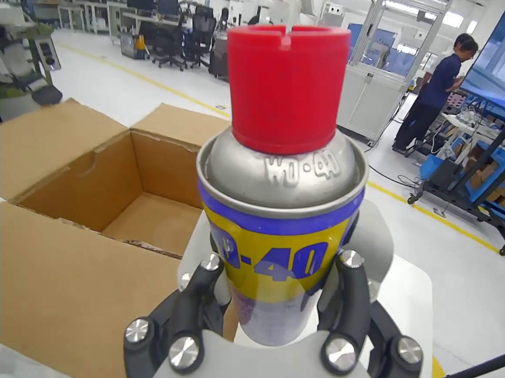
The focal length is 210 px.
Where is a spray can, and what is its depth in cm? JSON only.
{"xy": [283, 180], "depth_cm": 6.3}
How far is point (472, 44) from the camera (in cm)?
221.7
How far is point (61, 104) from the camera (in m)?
0.34
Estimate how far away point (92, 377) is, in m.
0.14
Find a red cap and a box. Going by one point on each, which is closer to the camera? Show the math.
Red cap: at (285, 79), depth ≈ 5.1 cm
Box: at (101, 213), depth ≈ 38.3 cm
Compare the depths: 5.1 < 38.3
Closer: red cap
